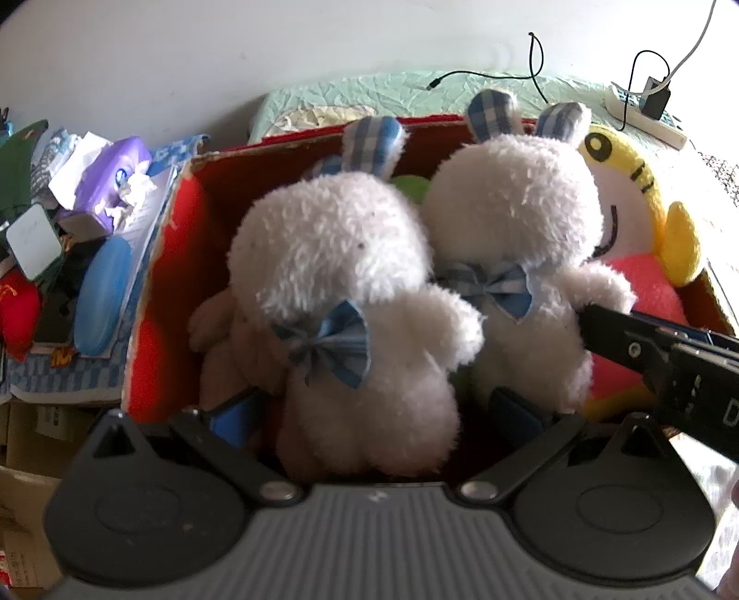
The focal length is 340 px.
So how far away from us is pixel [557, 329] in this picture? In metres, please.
Close to 0.117m.

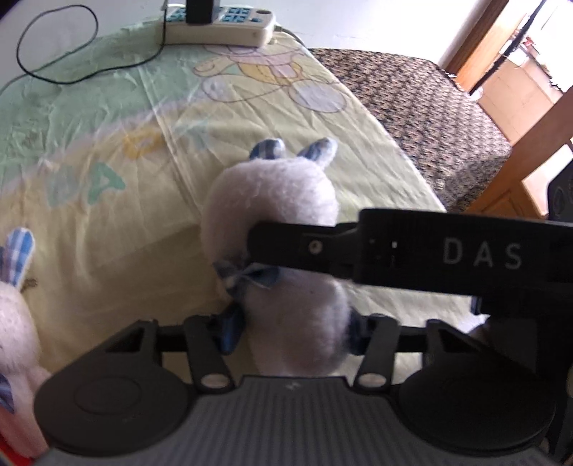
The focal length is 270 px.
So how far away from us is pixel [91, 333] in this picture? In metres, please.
Close to 0.124m.

